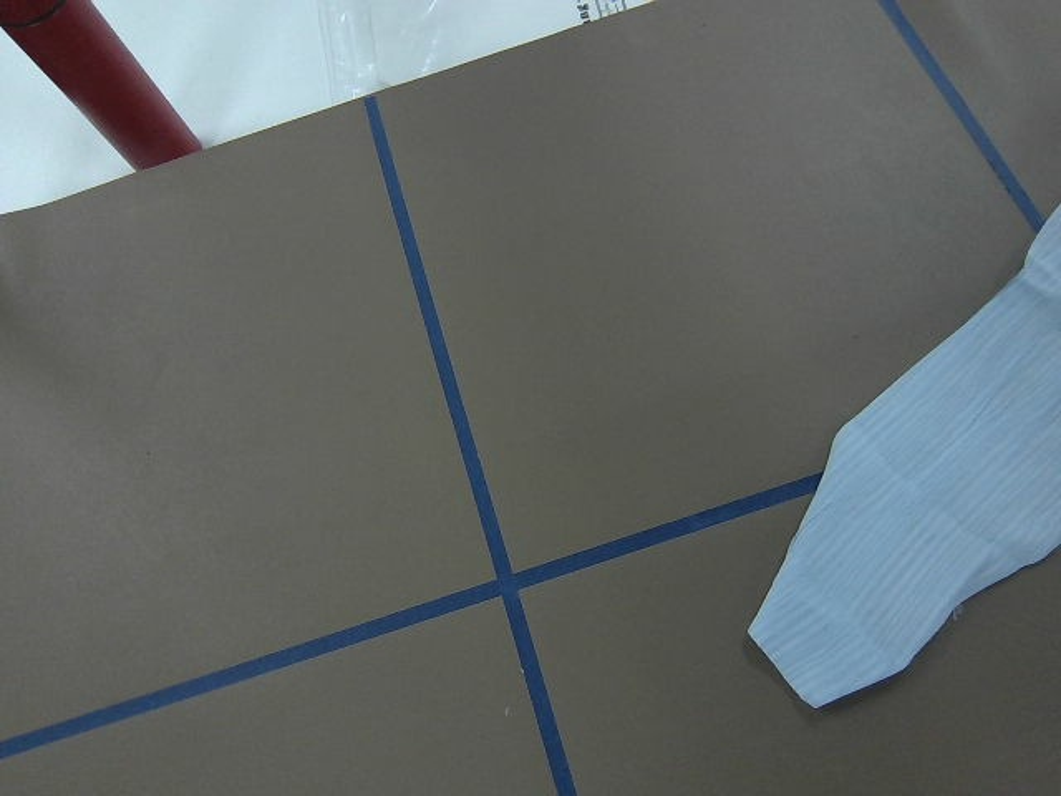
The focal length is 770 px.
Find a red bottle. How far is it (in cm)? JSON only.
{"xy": [100, 85], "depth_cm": 62.5}
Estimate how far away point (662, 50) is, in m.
0.595
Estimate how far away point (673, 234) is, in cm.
53.6
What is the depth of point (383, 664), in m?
0.457
